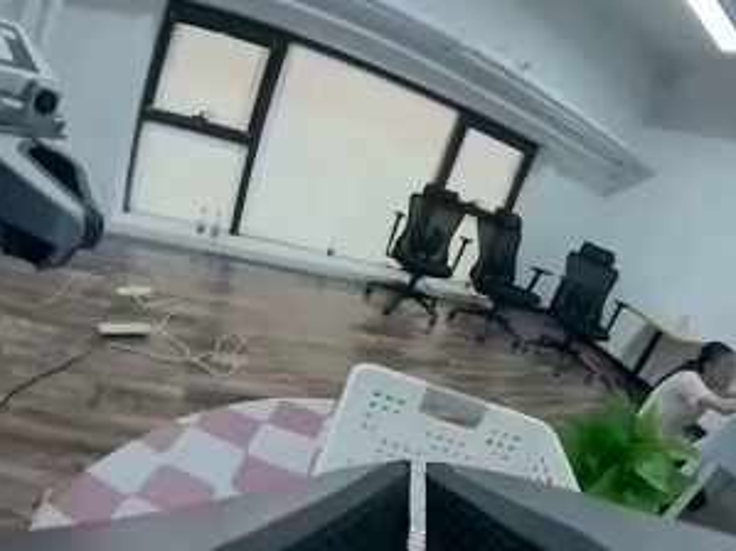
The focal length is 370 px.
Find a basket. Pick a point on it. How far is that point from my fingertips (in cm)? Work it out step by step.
Where the fingertips would meet: pixel (397, 460), depth: about 10.7 cm
Basket: pixel (439, 426), depth: about 42.7 cm
Forward = object depth - fingertip depth = 42.7 - 10.7 = 32.0 cm
Right of the fingertips: about 2.9 cm
Down from the fingertips: about 11.6 cm
Distance = sqrt(forward^2 + right^2 + down^2) = sqrt(32.0^2 + 2.9^2 + 11.6^2) = 34.2 cm
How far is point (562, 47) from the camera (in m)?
2.96
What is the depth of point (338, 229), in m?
3.38
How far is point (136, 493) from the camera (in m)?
0.35
